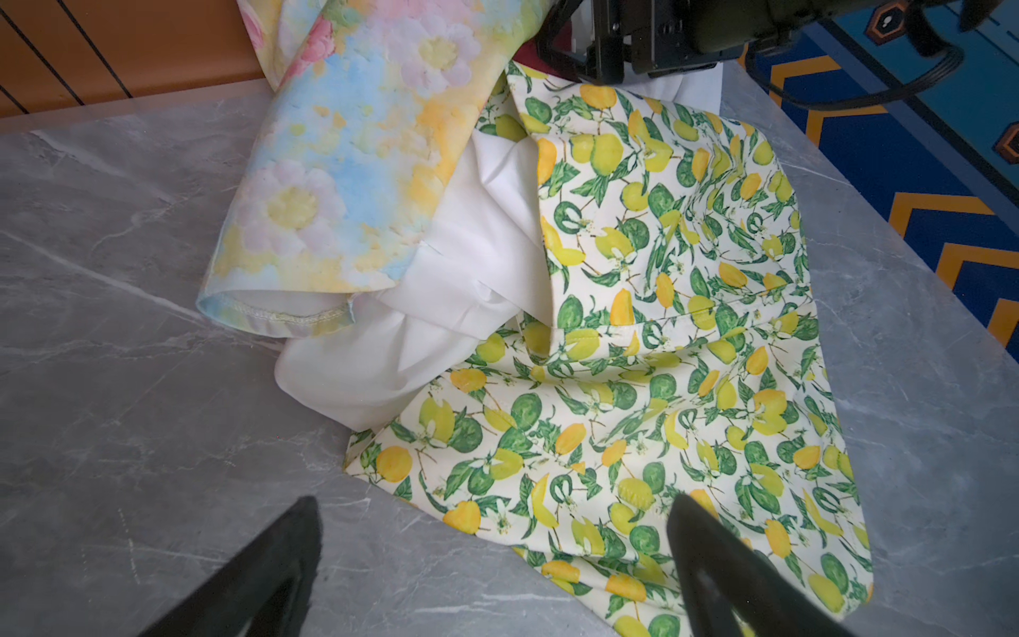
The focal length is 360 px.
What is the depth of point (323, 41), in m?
0.207
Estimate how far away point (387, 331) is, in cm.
23.5
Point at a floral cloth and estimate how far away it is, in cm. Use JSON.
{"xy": [628, 405], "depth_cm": 24.1}
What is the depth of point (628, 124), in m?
0.223
